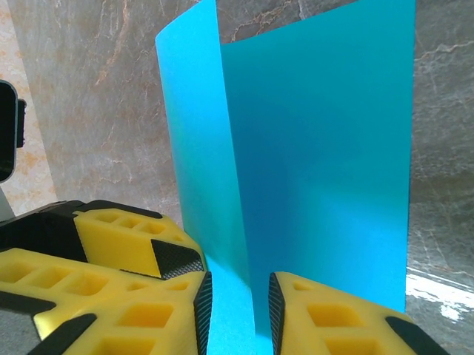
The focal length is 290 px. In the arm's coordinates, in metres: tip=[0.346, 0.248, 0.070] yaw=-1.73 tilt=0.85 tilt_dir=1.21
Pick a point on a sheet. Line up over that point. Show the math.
Sheet: at (318, 163)
Where the gripper would land: (324, 234)
Error right in the picture ≈ -0.005 m
Error up in the picture ≈ 0.031 m
Picture right, in the arm's axes = (cos(yaw), sin(yaw)) = (cos(-1.73), sin(-1.73)) = (-0.159, -0.987)
Picture up, in the arm's axes = (-sin(yaw), cos(yaw)) = (0.987, -0.159)
Move = error right · picture right + error up · picture up = -0.005 · (-0.159, -0.987) + 0.031 · (0.987, -0.159) = (0.031, 0.000) m
New position = tip + move = (0.346, 0.248) + (0.031, 0.000) = (0.377, 0.248) m
Distance to move = √(0.031² + 0.000²) = 0.031 m
Already lined up (within 0.02 m)? 0.031 ≥ 0.02, so no
